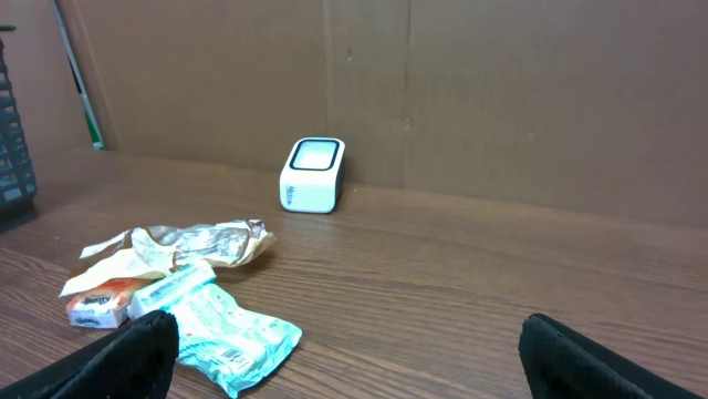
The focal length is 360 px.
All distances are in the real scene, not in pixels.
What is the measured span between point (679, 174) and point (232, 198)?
672 millimetres

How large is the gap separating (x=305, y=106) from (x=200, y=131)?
279 mm

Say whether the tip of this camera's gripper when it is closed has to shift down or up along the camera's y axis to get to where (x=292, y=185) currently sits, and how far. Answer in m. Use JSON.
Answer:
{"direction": "up", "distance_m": 0.054}

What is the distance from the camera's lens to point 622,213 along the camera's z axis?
533 mm

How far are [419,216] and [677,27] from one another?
390 millimetres

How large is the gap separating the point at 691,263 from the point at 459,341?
1.090 ft

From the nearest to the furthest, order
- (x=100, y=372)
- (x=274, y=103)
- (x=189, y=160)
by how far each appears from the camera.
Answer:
(x=100, y=372), (x=274, y=103), (x=189, y=160)

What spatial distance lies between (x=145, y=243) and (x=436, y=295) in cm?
34.0

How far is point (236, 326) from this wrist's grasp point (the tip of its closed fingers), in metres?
0.253

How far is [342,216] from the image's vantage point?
21.89 inches

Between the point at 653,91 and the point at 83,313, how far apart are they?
0.706 m

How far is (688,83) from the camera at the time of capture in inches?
17.55

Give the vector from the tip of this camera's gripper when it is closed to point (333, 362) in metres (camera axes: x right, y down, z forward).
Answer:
(-0.015, 0.108, 0.215)

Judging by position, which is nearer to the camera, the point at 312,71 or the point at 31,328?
the point at 31,328

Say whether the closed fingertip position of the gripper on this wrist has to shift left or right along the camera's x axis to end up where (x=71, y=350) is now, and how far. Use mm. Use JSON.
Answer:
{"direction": "left", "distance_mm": 257}

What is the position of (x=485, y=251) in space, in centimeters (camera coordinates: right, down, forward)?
(17.3, 6.8, 46.1)

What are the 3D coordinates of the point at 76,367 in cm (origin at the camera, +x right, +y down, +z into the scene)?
(-4.9, 3.0, 6.3)

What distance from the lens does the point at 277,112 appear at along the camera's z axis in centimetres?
69.2

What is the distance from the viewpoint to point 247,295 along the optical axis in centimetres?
39.3

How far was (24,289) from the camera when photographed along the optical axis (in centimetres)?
40.8

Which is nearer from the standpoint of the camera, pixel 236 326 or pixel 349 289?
pixel 236 326

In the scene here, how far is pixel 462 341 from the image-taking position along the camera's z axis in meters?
0.327

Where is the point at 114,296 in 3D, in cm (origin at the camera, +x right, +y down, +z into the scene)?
(-23.3, 9.7, 35.0)

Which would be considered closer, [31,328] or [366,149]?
[31,328]

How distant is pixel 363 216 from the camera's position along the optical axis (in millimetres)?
555

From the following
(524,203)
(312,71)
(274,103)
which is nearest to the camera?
(524,203)

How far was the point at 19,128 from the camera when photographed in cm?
52.8
